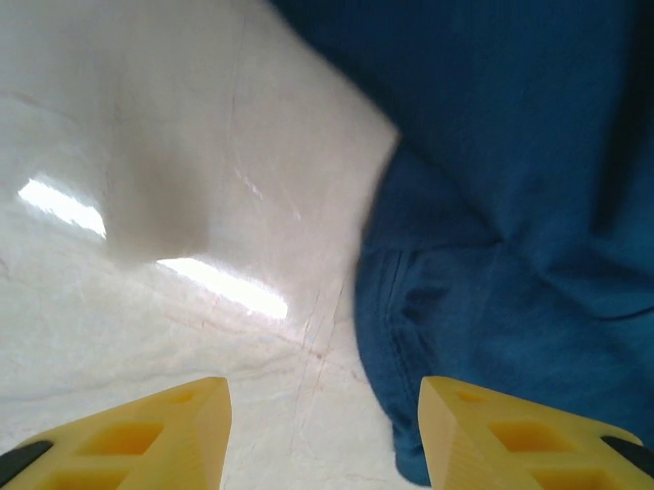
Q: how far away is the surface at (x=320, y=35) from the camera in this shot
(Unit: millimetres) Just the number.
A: 89
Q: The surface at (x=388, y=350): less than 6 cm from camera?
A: no
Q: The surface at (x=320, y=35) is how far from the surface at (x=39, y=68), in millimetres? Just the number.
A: 58
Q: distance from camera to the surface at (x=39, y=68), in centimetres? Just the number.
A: 7.8
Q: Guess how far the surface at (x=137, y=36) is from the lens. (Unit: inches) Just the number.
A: 3.1
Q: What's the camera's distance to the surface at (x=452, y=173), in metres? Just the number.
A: 0.115
